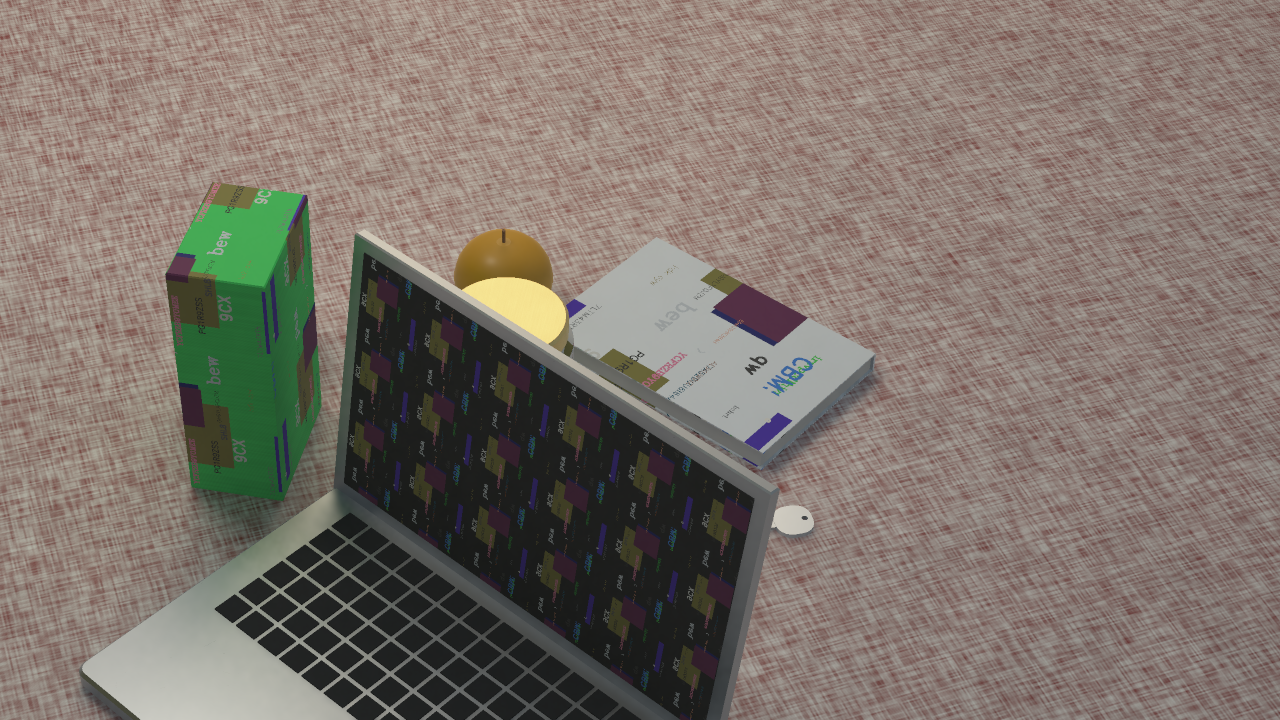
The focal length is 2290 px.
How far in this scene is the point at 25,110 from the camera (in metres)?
1.75

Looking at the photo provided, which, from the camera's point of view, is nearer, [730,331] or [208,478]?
[208,478]

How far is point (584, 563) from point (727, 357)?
0.923 feet

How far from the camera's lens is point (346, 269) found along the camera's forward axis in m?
1.63

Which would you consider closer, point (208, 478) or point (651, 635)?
point (651, 635)

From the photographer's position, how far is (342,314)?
1.59 meters

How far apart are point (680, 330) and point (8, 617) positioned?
486mm

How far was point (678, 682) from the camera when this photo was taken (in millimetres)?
1298

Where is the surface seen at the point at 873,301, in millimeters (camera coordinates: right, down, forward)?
(166, -42, 1628)

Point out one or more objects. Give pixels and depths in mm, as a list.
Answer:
- book [713,352]: 1556 mm

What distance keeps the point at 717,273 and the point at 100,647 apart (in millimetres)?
513

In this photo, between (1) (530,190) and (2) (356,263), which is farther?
(1) (530,190)

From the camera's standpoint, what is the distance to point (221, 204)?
4.569 ft

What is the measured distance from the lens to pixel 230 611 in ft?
4.48

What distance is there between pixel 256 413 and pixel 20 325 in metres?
0.26

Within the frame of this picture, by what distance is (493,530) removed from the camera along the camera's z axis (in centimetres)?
135.8

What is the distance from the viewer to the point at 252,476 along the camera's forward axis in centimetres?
144.3

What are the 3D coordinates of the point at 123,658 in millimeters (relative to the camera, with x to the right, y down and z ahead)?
(-302, 175, 1337)
